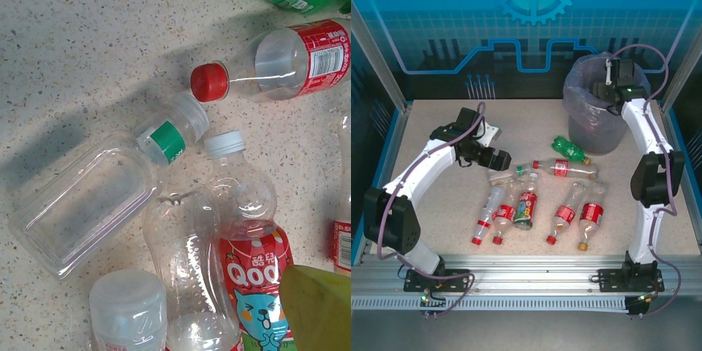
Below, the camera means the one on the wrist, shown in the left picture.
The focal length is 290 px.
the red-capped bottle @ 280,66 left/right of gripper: Right
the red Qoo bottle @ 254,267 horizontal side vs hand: Right
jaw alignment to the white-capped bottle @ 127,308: Left by 0 inches / down by 4 inches
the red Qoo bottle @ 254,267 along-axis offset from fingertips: 4 inches
